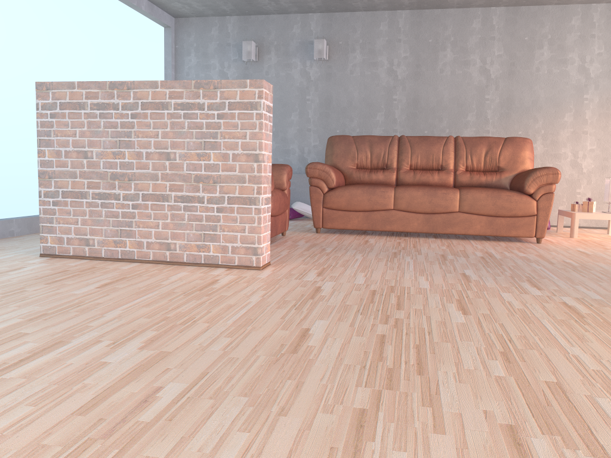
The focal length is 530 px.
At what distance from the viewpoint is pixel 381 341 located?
1.77 metres

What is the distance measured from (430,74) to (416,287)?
13.8ft

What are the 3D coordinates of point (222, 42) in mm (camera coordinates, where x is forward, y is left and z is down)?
(6637, 1044, -2346)

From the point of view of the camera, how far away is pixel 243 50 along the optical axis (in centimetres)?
642

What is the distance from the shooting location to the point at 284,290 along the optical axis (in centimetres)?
250

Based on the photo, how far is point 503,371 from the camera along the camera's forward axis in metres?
1.52

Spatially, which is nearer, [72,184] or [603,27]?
[72,184]

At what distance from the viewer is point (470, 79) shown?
241 inches

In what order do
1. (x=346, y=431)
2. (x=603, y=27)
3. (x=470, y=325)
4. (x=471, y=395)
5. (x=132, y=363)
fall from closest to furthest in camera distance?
(x=346, y=431), (x=471, y=395), (x=132, y=363), (x=470, y=325), (x=603, y=27)

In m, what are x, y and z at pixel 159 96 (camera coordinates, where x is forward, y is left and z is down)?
(3.01, 0.83, -0.76)

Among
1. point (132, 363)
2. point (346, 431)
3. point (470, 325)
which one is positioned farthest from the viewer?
point (470, 325)

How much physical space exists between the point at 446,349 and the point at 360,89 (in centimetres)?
510

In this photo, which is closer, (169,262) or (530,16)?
(169,262)

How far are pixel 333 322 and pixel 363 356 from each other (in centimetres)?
38

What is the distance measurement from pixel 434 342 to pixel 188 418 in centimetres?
91

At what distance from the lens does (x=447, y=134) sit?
20.4ft

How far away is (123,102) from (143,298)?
1338mm

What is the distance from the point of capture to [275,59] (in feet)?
21.4

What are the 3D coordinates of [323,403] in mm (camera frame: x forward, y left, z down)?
(1285, -44, 424)

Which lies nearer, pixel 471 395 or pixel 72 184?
pixel 471 395

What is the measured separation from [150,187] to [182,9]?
13.4 ft

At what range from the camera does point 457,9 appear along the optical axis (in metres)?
6.07

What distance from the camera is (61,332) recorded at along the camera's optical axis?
5.86ft
